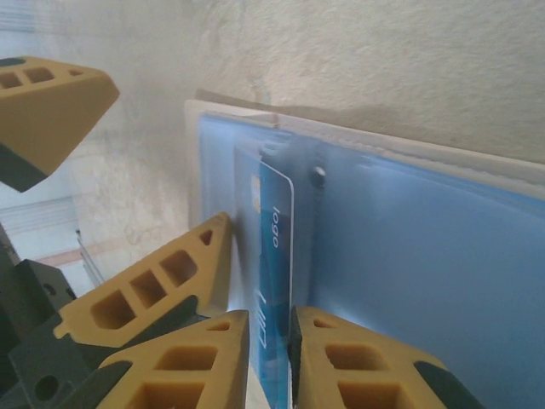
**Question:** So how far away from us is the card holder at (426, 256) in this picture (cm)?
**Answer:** Somewhere near 7.8 cm.

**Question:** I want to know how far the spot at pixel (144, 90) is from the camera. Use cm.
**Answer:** It's roughly 20.6 cm from the lens.

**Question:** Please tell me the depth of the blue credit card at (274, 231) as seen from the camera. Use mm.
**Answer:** Close to 103 mm.

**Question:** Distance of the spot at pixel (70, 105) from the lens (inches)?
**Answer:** It's about 6.3 in away.

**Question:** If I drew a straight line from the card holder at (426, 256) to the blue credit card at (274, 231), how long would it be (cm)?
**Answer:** About 4.3 cm.

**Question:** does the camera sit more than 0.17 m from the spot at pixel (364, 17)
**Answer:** no

